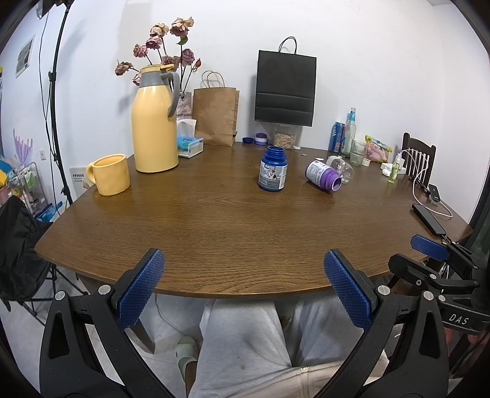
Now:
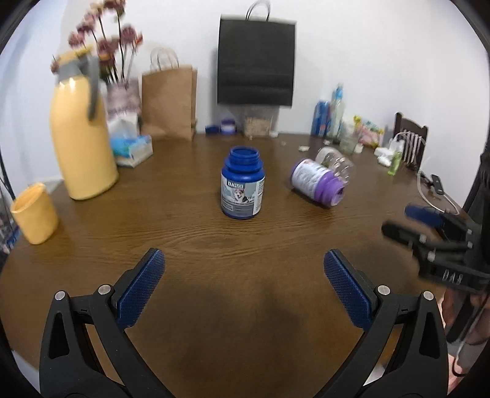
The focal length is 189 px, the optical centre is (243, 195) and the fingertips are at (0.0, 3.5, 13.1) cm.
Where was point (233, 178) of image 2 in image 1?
[268, 163]
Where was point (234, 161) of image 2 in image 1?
[269, 153]
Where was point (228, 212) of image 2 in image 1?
[263, 185]
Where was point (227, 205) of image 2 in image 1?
[263, 181]
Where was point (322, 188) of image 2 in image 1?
[325, 178]
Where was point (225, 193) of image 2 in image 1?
[262, 173]
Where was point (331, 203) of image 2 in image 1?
[332, 189]
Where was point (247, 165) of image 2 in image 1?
[277, 155]
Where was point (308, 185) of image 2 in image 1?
[316, 175]
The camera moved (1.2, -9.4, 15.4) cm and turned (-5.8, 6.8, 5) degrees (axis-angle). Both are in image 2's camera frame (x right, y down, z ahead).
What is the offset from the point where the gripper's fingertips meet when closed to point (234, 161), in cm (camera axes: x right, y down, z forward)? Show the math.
Same point in image 1: (269, 153)
Lens distortion: too large to triangulate
Estimated depth ≈ 25.0 cm
Right of the camera = (x - centre x) · depth / focal length = (234 - 243) · 25.0 / 189 = -1.2 cm
Down from the camera = (y - centre y) · depth / focal length = (161 - 195) · 25.0 / 189 = -4.5 cm
From the fingertips = (right, down, depth) - fingertips = (-1.2, -4.5, 25.0) - (0.0, 3.5, 13.1) = (-1.2, -8.0, 11.9) cm
If I closed now, would that point be between the fingertips? no
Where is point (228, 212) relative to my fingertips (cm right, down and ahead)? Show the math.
Same point in image 1: (263, 185)
Lens distortion: small
With the camera's turn undone = (263, 185) rotated by (5.8, -6.8, -5) degrees = (239, 165)
Parallax in y = 165 - 212 = -47 px
Pixels from centre = 165 - 195 = -30 px
Depth = (focal length · move down - pixels from centre · move ahead) / parallax = (189 · (-9.4) - (-30) · 15.4) / (-47) = (-1776.6 - (-462)) / (-47) = -1314.6 / (-47) = 28.0 cm
Right of the camera = (x - centre x) · depth / focal length = (228 - 243) · 28.0 / 189 = -2.2 cm
Down from the camera = (y - centre y) · depth / focal length = (212 - 195) · 28.0 / 189 = 2.5 cm
From the fingertips = (right, down, depth) - fingertips = (-2.2, 2.5, 28.0) - (0.0, 3.5, 13.1) = (-2.2, -1.0, 14.9) cm
If I closed now, would that point be between the fingertips? no
